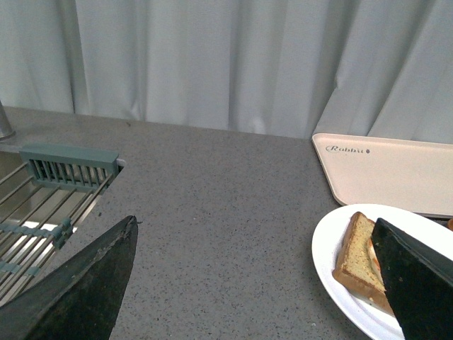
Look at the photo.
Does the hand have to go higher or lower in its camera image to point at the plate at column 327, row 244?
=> down
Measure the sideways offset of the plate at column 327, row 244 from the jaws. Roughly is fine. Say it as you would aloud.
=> right one hundred twenty millimetres
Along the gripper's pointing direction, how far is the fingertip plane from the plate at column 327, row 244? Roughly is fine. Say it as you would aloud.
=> one hundred eighty-nine millimetres
